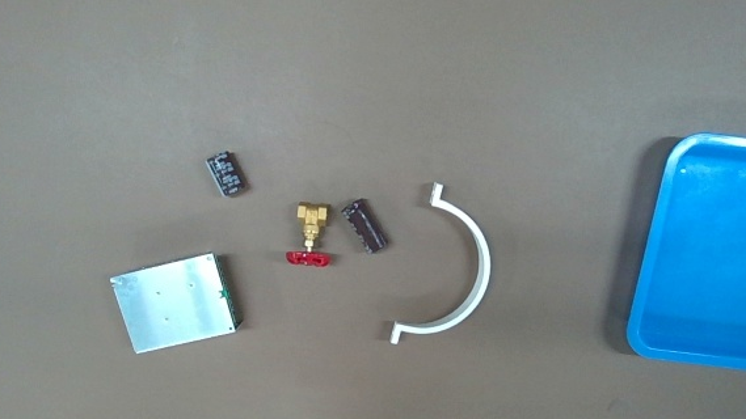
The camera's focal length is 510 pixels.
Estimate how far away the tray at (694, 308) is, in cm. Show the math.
True span ~ 26.3 cm
Edge pixels: (692, 136), (692, 362)
Span in the image = 362 - 136 = 226 px
Distance from the camera = focal length * true span / span in the image = 510 * 26.3 / 226 = 59.3 cm
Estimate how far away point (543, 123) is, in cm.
58.3
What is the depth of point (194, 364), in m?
0.657
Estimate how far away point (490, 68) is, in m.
0.573
